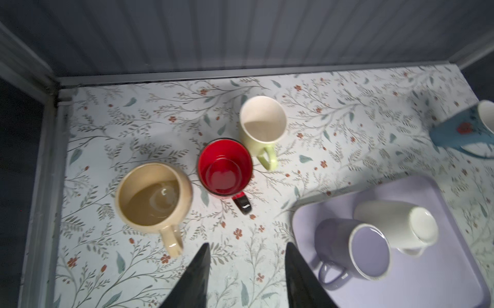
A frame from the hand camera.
For this frame, decide whether the end effector is aligned with the red enamel mug at column 225, row 161 to within 0.04 m. Answer in JSON.
Answer:
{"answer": false}
I'd like the distance from the camera to the red enamel mug at column 225, row 161. I need it in metres. A rough figure will do. Answer in JSON.
Answer:
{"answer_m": 0.35}
Which way should I jog the tool to line it up with the beige mug at column 151, row 173, left or right? Answer in JSON.
Answer:
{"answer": "left"}
Left or right: where is the white mug at column 405, row 221 relative to the jaws? Answer in JSON.
Answer:
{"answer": "right"}
Estimate how far from the lens the beige mug at column 151, row 173 is. I need it in metres. A rough figure will do. Answer in JSON.
Answer:
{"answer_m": 0.28}
How much farther forward along the approach axis is the white mug at column 405, row 221 than the fingertips (metres)? A rough figure will do. Answer in JSON.
Answer:
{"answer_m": 0.14}
